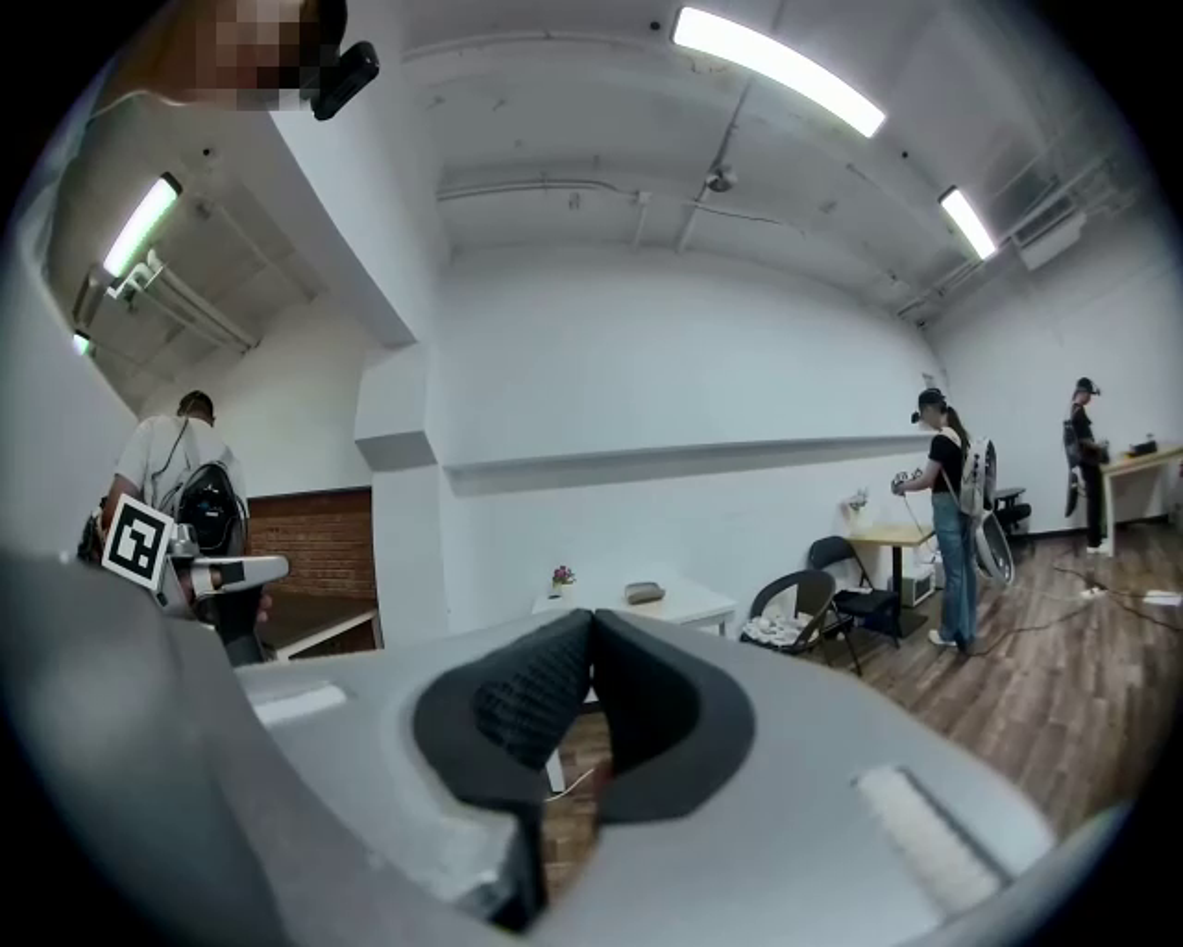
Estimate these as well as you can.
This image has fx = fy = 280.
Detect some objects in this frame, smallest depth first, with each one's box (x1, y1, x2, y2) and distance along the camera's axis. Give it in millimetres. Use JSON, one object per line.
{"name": "black folding chair", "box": [741, 570, 861, 677], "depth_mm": 1280}
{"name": "small potted flower", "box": [549, 566, 575, 599], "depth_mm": 1369}

